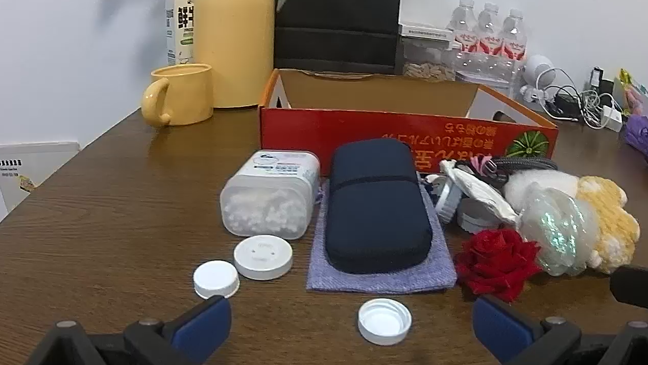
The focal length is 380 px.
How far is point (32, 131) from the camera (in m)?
0.81
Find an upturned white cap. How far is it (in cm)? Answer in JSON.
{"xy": [385, 321], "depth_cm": 21.1}
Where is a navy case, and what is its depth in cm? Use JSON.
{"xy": [379, 211], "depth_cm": 26.7}
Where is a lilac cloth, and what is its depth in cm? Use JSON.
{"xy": [381, 277], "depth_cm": 24.7}
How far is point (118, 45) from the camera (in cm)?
74.5
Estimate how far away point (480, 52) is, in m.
0.77
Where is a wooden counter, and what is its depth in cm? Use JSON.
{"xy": [100, 221], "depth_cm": 28.3}
